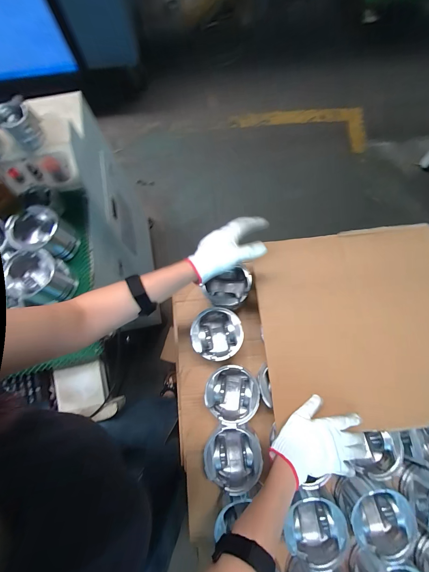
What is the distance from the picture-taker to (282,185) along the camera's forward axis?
5.710ft

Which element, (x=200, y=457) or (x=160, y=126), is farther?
(x=160, y=126)

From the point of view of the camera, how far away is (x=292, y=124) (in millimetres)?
1713

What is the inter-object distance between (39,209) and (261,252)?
20.33 inches

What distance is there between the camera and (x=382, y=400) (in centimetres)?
50.4

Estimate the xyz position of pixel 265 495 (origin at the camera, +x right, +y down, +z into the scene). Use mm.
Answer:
(76, 313, 366)

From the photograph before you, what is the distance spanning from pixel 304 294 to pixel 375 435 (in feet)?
1.017

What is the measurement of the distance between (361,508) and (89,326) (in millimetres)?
564

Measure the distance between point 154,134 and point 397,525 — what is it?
201.9cm

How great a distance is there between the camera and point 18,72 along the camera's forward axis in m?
0.478

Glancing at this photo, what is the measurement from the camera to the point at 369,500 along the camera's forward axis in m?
0.487

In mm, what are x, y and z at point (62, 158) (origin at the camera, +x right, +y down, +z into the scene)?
(-399, -337, 690)

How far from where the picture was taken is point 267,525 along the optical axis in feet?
1.122

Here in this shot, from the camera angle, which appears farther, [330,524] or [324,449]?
[330,524]

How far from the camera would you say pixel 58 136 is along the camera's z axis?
0.724 meters

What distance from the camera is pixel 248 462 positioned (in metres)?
0.472

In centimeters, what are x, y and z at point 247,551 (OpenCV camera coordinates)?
(4.1, 32.3, 29.8)

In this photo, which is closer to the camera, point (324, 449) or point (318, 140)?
point (324, 449)

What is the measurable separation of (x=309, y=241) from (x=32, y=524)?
579 mm

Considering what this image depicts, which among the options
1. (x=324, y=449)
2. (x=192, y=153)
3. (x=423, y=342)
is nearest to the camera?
(x=324, y=449)

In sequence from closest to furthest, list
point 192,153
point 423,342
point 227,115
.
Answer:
point 423,342, point 192,153, point 227,115

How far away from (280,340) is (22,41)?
0.706 metres

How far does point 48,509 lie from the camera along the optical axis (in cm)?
21.7
